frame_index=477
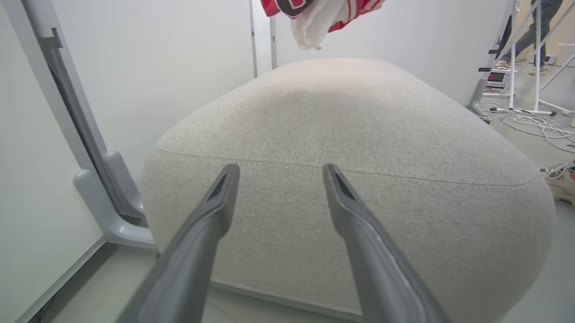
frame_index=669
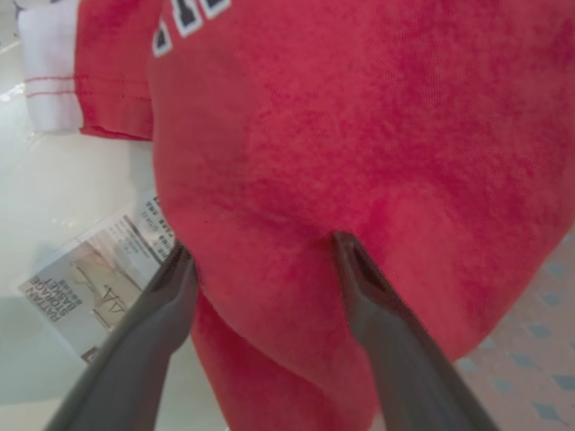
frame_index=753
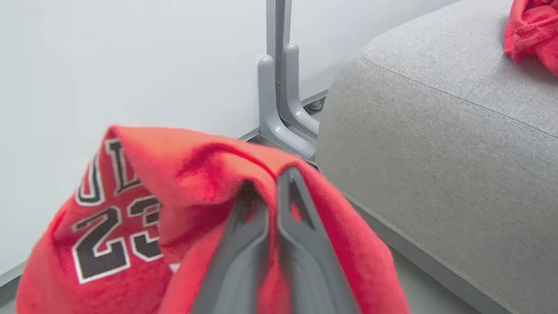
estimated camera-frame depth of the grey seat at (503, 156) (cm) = 35.9
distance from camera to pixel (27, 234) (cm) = 50.4
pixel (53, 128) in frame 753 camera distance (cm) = 46.4
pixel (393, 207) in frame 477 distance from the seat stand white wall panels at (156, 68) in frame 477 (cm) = 69.2
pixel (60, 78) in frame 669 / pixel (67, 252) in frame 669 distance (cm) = 6.7
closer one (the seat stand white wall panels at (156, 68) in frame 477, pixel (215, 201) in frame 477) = pixel (215, 201) in frame 477
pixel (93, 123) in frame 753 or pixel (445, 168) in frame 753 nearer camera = pixel (445, 168) in frame 753
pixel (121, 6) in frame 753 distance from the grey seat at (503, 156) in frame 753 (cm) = 49.3
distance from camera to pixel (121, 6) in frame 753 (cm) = 45.4
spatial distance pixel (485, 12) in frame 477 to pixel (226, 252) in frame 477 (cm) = 154.0
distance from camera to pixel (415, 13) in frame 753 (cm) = 107.3
